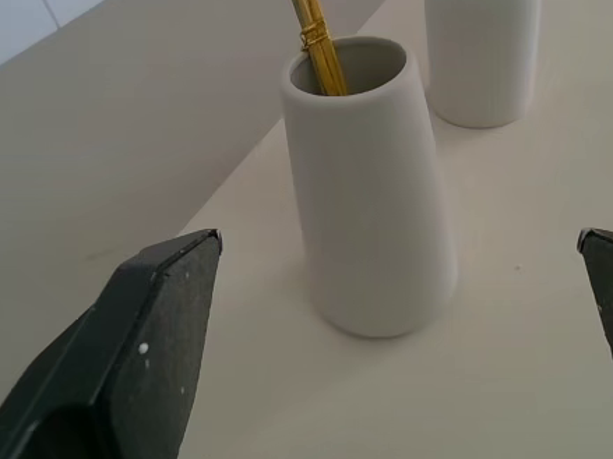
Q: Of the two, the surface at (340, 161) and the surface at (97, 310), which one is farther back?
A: the surface at (340, 161)
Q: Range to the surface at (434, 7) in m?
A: approx. 0.346 meters
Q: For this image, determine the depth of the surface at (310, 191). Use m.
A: approx. 0.235 meters
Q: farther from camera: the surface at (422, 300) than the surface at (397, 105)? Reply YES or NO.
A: YES
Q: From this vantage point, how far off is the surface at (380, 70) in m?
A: approx. 0.230 meters
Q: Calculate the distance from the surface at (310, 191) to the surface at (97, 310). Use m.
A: approx. 0.169 meters
